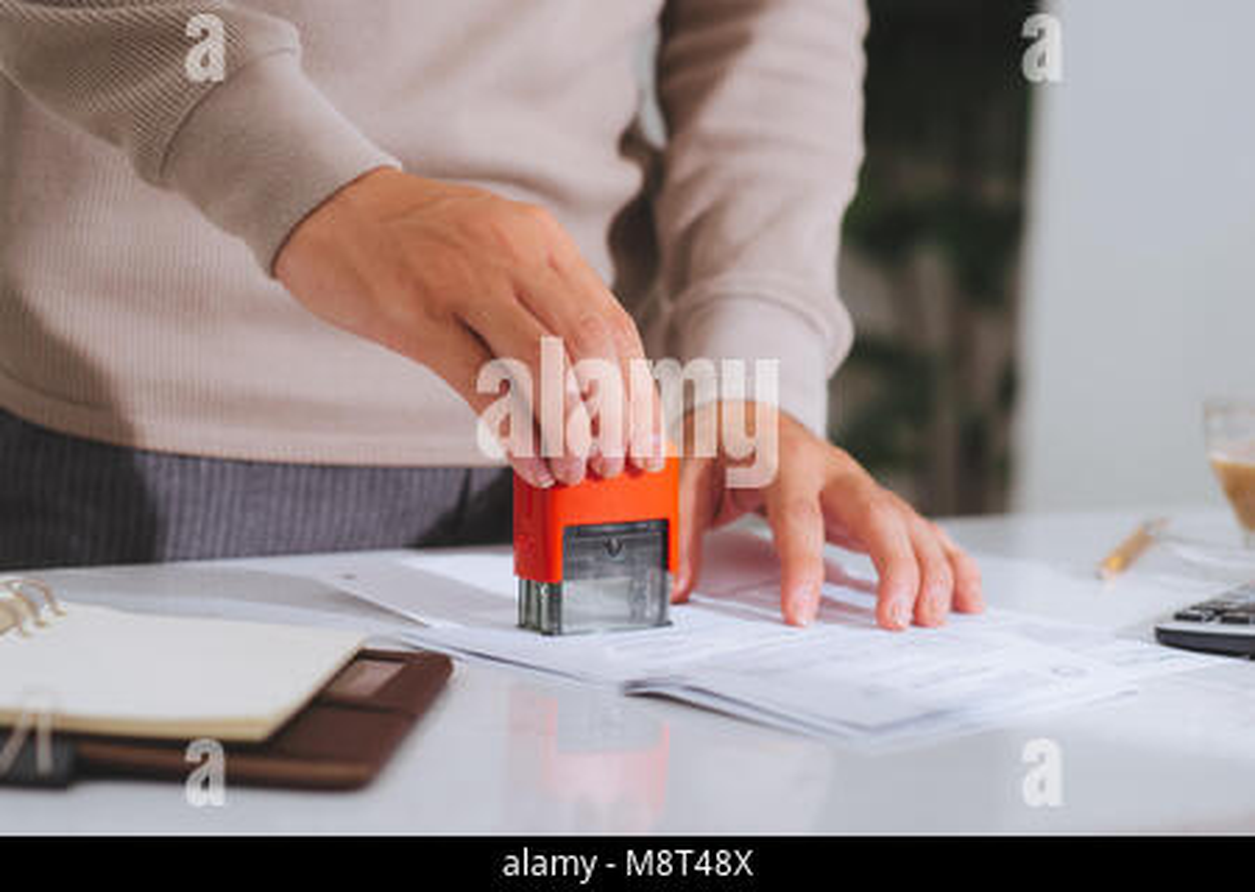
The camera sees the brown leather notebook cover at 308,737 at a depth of 76.4 cm.
